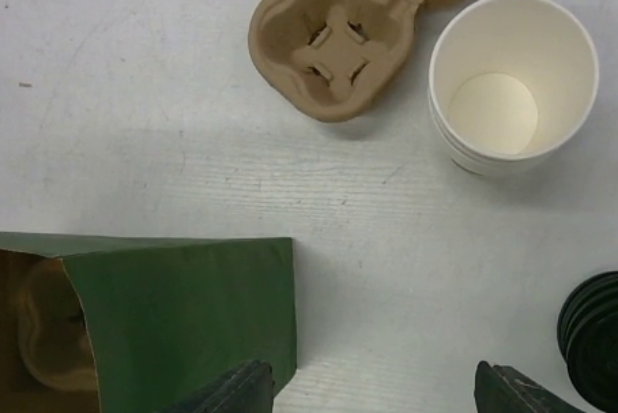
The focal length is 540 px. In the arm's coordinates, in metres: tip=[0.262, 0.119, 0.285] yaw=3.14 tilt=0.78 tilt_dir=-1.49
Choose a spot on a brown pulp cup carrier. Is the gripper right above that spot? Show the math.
Brown pulp cup carrier: at (331, 34)
Where the gripper would land: (400, 259)
Offset right in the picture ≈ -0.054 m
Offset up in the picture ≈ 0.174 m
Picture right, in the arm's axes = (cos(yaw), sin(yaw)) = (cos(3.14), sin(3.14)) = (-1.000, 0.002)
Picture up, in the arm's axes = (-sin(yaw), cos(yaw)) = (-0.002, -1.000)
Move = offset right × picture right + offset up × picture up = -0.054 × (-1.000, 0.002) + 0.174 × (-0.002, -1.000) = (0.054, -0.174) m
Goal = tip + move = (0.262, 0.119) + (0.054, -0.174) = (0.316, -0.055) m
Length of the move = √(0.054² + (-0.174)²) = 0.182 m
Lined up (within 0.02 m)? 0.182 ≥ 0.02, so no
